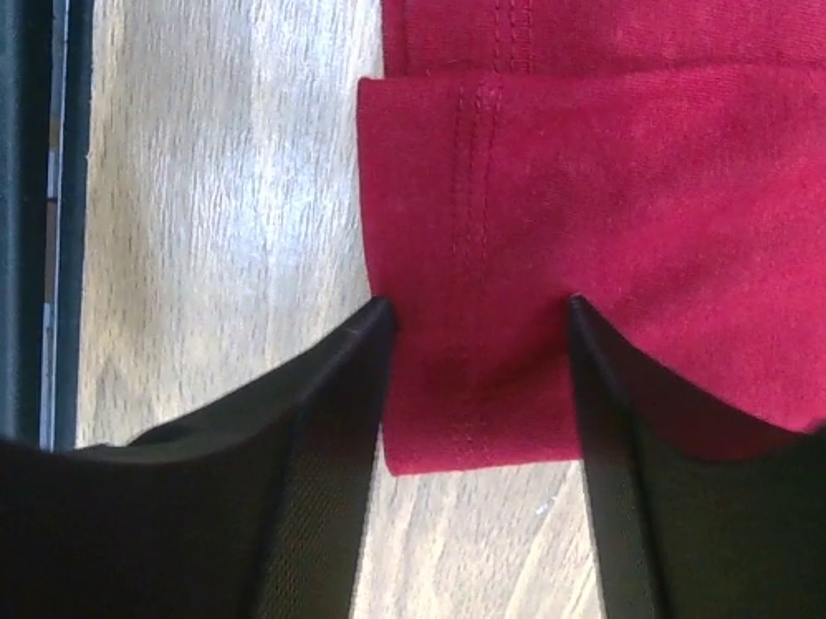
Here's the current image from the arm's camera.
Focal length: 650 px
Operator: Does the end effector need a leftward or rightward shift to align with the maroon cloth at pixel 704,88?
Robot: right
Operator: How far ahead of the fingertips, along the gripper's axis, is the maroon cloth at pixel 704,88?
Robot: 2.3 cm ahead.
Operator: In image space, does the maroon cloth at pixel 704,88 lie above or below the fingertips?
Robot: In the photo, the maroon cloth at pixel 704,88 is above the fingertips.
